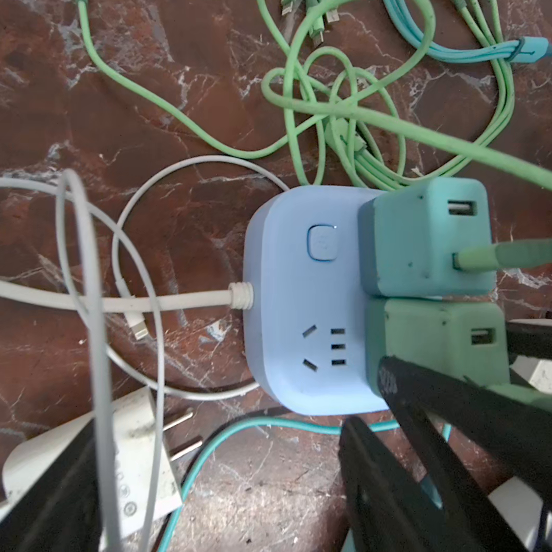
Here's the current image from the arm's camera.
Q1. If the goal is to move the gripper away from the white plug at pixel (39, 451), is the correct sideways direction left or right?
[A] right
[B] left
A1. A

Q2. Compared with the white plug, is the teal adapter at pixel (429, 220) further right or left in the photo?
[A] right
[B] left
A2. A

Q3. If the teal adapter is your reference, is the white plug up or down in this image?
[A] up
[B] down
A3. B

